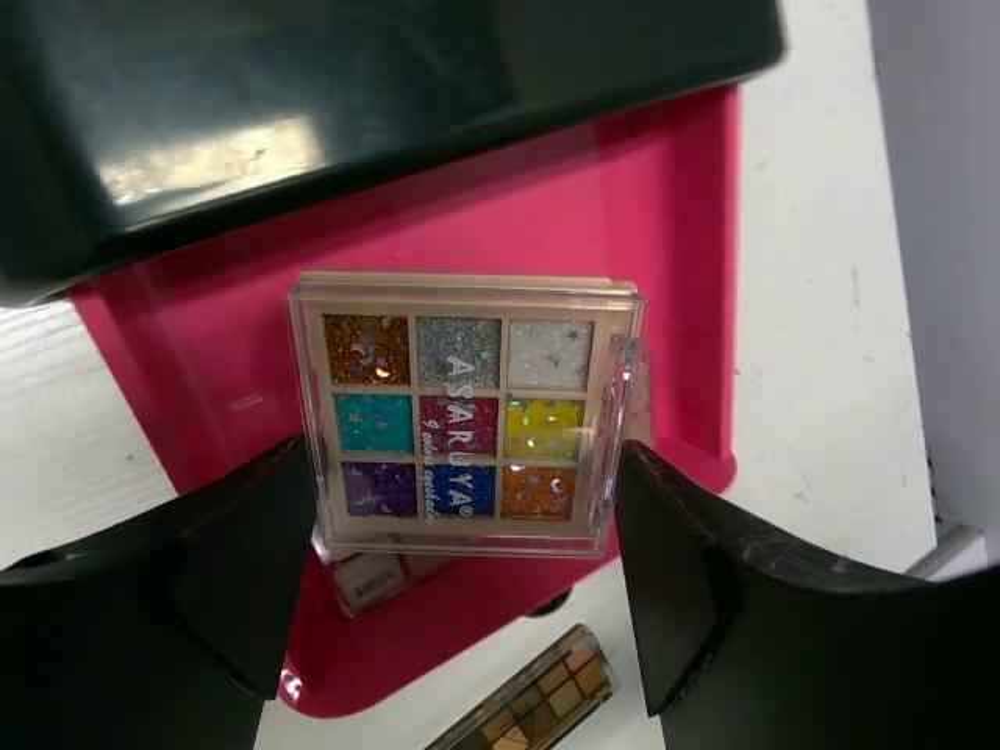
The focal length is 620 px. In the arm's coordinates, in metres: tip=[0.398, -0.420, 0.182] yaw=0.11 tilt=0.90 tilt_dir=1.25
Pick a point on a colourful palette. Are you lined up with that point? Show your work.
Colourful palette: pixel (463, 416)
Where the gripper would land if lowered vertically: (466, 450)
Offset right in the image ≈ -0.006 m
Offset up in the image ≈ 0.011 m
Image right, in the arm's axes = (cos(yaw), sin(yaw)) = (cos(0.11), sin(0.11)) = (0.994, 0.110)
Image up, in the arm's axes = (-sin(yaw), cos(yaw)) = (-0.110, 0.994)
Move = offset right × image right + offset up × image up = -0.006 × (0.994, 0.110) + 0.011 × (-0.110, 0.994) = (-0.007, 0.010) m
Goal = tip + move = (0.398, -0.420) + (-0.007, 0.010) = (0.391, -0.410) m
Distance to move = √((-0.007)² + 0.010²) = 0.012 m
Lined up (within 0.02 m)? 0.012 < 0.02, so yes
